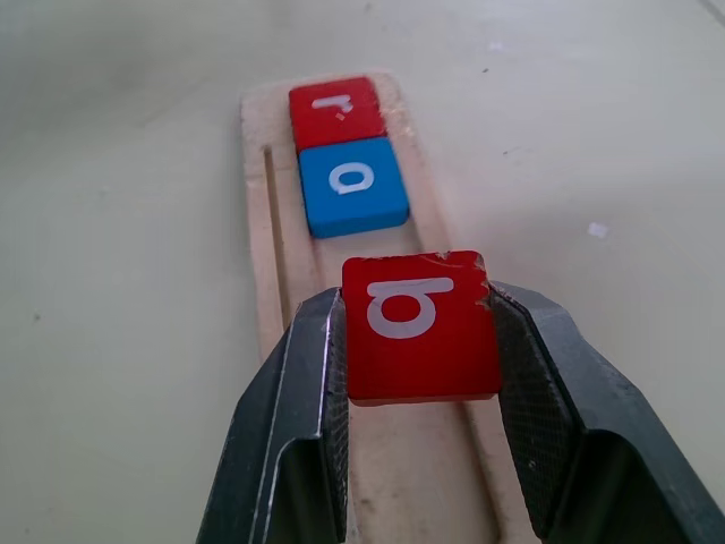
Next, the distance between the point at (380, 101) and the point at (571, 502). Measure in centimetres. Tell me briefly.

14.5 cm

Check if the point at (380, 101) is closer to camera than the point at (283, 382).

no

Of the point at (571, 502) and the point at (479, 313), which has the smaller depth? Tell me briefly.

Closer: the point at (571, 502)

